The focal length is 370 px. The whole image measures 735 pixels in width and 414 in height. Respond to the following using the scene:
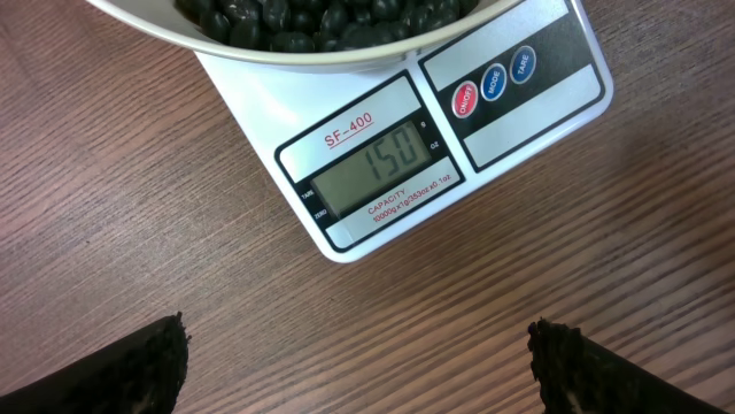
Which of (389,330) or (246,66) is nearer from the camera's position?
(246,66)

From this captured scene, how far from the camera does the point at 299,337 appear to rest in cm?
19.3

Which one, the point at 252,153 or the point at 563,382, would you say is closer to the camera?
the point at 563,382

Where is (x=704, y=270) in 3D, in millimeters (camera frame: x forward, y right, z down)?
(191, 174, 33)

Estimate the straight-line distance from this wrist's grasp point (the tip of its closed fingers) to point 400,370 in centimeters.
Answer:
11.4

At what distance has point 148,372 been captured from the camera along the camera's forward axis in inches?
3.14

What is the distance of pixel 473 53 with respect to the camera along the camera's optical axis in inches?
6.20

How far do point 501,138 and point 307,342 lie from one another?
0.453ft

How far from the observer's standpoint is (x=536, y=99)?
0.163 meters

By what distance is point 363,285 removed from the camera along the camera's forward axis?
190 millimetres

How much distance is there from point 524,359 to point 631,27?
6.83 inches

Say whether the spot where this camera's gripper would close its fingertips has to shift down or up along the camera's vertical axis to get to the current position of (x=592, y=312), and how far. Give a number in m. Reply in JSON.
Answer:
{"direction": "down", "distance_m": 0.021}

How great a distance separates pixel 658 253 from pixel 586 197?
49mm

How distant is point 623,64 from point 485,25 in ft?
0.258

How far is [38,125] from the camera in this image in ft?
0.594

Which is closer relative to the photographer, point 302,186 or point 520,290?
point 302,186

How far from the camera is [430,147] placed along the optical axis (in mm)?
164

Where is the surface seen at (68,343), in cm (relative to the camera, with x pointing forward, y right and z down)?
(19.3, -15.7, 7.1)

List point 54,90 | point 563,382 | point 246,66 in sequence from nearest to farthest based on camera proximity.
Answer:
point 563,382 < point 246,66 < point 54,90

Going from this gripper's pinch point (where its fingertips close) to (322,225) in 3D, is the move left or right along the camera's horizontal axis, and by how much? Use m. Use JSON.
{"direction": "left", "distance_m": 0.020}

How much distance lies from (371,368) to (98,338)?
143mm

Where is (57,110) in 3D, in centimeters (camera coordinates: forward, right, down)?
(18.0, -15.2, -4.7)

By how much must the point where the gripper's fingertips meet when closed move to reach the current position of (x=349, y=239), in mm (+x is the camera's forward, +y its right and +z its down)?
(75, -8, -19)

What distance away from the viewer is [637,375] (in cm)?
6.7

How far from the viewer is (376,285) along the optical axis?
0.190m

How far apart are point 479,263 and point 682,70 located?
13.6 cm

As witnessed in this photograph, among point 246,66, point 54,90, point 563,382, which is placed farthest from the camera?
point 54,90
